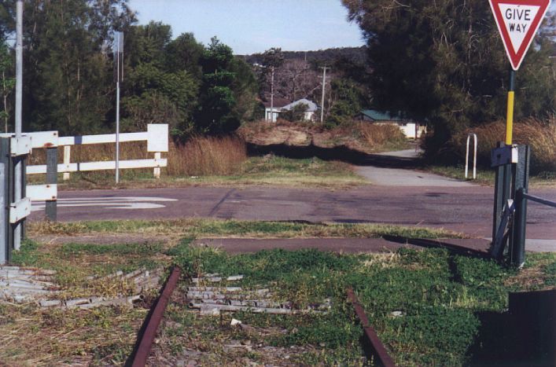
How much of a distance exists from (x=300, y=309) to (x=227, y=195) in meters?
9.33

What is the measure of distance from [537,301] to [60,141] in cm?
1421

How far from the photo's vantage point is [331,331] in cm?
574

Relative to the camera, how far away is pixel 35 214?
12453mm

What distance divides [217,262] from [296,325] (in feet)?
7.30

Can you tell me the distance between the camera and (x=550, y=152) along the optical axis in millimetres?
20266

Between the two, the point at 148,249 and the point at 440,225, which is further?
the point at 440,225

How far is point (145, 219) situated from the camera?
463 inches

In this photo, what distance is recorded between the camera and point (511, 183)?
839cm

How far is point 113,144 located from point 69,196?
7.50m

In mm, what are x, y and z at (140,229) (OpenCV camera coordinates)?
(-2041, 676, 10609)

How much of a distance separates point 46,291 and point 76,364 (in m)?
1.85

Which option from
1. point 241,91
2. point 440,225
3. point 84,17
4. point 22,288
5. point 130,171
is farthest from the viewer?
point 241,91

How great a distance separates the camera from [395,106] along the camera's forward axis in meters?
29.7

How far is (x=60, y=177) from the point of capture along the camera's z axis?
19359 mm

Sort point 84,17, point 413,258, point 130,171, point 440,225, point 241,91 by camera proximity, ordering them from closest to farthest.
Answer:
point 413,258 → point 440,225 → point 130,171 → point 84,17 → point 241,91

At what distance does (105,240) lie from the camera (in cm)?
987

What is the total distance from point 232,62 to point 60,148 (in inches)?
1086

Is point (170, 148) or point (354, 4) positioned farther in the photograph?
point (354, 4)

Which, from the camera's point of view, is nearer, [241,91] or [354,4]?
[354,4]

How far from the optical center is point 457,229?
11.1 metres

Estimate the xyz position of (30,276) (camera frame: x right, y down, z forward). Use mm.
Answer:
(-2485, 931, 7176)

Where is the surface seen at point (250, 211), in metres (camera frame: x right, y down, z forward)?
(-0.50, 0.50, 13.06)
